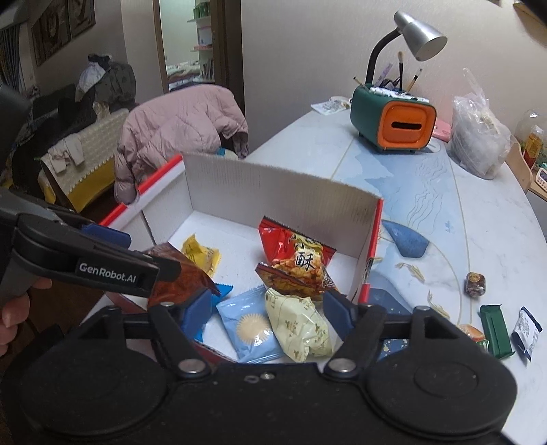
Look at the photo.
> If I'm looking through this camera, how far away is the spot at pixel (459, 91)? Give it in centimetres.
About 66.7 centimetres.
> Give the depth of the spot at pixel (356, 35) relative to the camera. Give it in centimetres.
About 73.6 centimetres.
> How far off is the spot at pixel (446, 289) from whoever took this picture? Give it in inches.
About 11.6 inches.
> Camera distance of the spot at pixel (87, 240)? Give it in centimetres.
About 11.0 centimetres.
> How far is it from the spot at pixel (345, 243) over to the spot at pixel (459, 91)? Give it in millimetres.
About 925 millimetres.
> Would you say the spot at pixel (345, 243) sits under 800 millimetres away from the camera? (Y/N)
Y.
